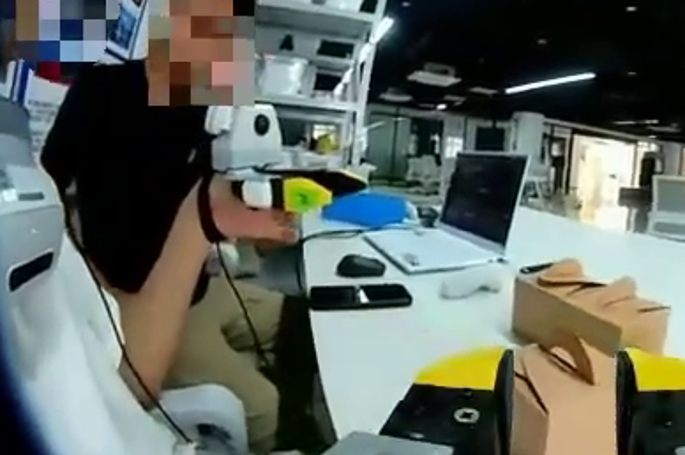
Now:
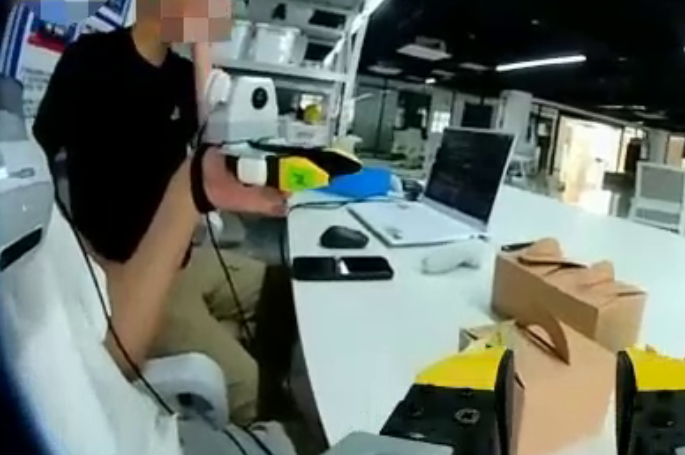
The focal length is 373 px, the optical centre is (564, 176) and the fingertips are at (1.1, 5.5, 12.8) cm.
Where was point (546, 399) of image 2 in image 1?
[571, 420]
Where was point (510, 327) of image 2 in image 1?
[533, 350]
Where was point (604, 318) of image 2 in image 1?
[627, 335]
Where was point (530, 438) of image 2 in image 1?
out of view
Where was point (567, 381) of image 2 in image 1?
[592, 402]
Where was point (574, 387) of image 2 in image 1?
[599, 407]
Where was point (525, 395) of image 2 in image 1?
[548, 417]
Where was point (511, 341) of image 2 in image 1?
[533, 363]
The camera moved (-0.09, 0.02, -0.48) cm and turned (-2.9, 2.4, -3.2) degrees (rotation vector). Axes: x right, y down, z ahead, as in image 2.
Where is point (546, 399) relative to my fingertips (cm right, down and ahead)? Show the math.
Match in image 1: (571, 420)
Lens distortion: too large to triangulate
Estimated depth ≈ 22.2 cm
Right of the camera ≈ -1.2 cm
Down from the camera ≈ 15.3 cm
Offset = (right, down, depth) - fingertips = (-1.2, 15.3, 22.2) - (1.1, 5.5, 12.8) = (-2.3, 9.8, 9.4) cm
If I closed now, would that point be between the fingertips? no
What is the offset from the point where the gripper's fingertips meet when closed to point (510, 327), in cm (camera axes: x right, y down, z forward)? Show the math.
Match in image 1: (533, 350)
Lens distortion: too large to triangulate
Estimated depth ≈ 29.1 cm
Right of the camera ≈ -4.5 cm
Down from the camera ≈ 12.6 cm
Offset = (right, down, depth) - fingertips = (-4.5, 12.6, 29.1) - (1.1, 5.5, 12.8) = (-5.6, 7.1, 16.3) cm
If I closed now, would that point be between the fingertips? no
